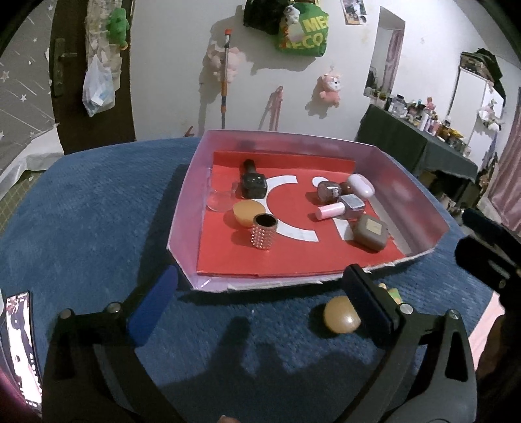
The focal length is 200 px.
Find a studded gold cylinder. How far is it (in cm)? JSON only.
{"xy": [264, 224], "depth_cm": 21.3}
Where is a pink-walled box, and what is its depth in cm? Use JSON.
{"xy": [416, 226], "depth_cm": 23.7}
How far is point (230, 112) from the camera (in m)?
1.30
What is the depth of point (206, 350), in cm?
12.9
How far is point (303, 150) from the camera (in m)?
0.33
